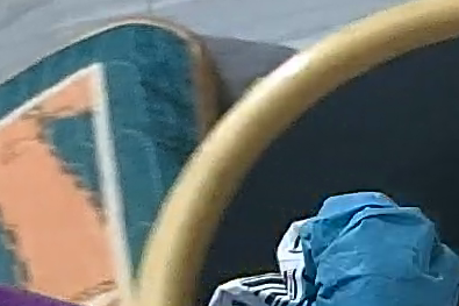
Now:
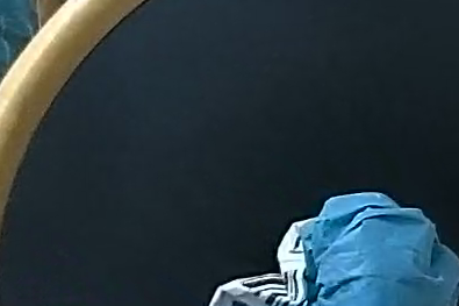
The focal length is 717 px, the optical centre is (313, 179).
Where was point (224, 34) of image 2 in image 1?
[395, 128]
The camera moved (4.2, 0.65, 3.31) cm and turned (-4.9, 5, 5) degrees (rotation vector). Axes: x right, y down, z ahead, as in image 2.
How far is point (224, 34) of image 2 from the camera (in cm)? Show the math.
In image 1: (395, 128)
Lens distortion: small
With the camera's turn undone = (395, 128) rotated by (4.9, -5, -5) degrees = (325, 62)
Shift in x = 325 - 224 = 101 px
Pixels from centre = 325 - 313 = 12 px
Depth = (focal length * move right - pixels from centre * move ahead) / shift = (717 * 4.2 - 12 * 3.31) / 101 = (3011.4 - 39.72) / 101 = 2971.68 / 101 = 29.4 cm
